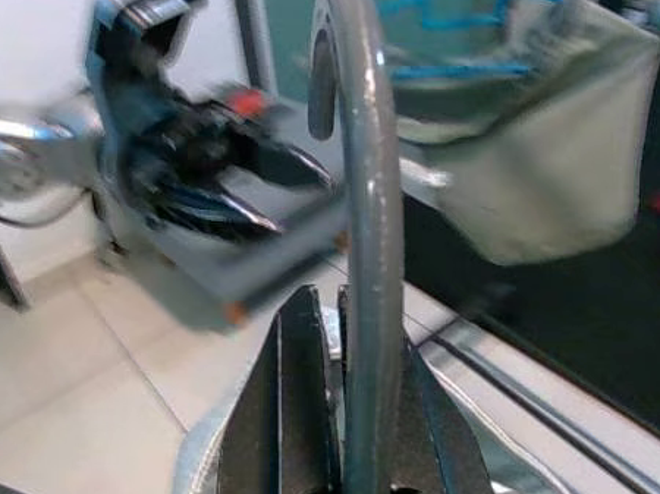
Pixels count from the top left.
Depth to point (396, 471), please. Roughly is fine.
=> About 7 cm.
Depth to point (341, 24), please. Roughly is fine.
=> About 7 cm.
Depth to point (477, 109), please. Roughly is fine.
=> About 60 cm.
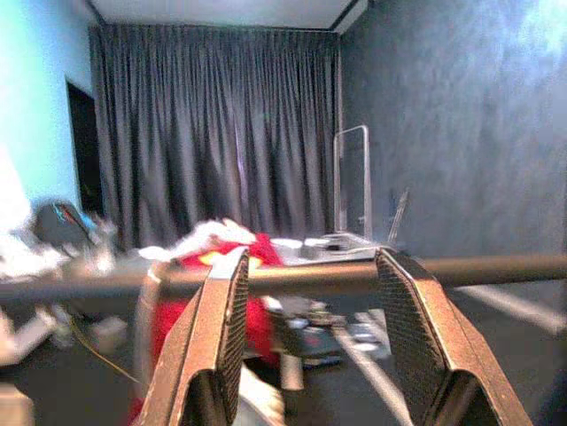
Depth to point (180, 341), please. Roughly is fine.
=> About 7 cm.
Depth to point (434, 401), please. Roughly is fine.
=> About 7 cm.
Depth to point (237, 268), please. Roughly is fine.
=> About 9 cm.
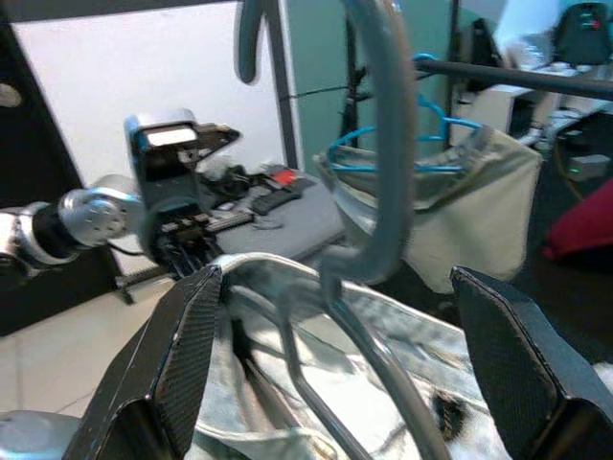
Depth to point (561, 357), please. Roughly is fine.
=> About 7 cm.
Depth to point (522, 422), please. Roughly is fine.
=> About 7 cm.
Depth to point (575, 407), please. Roughly is fine.
=> About 6 cm.
